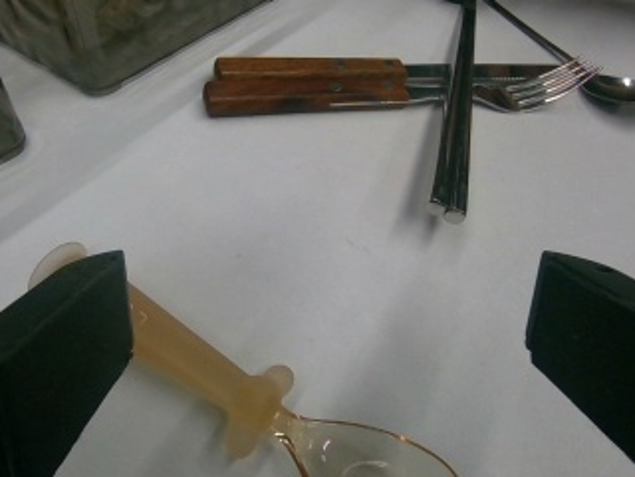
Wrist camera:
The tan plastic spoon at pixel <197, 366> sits 11.7 cm from the camera.
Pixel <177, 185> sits 16.7 cm from the camera.
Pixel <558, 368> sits 8.3 cm from the camera.
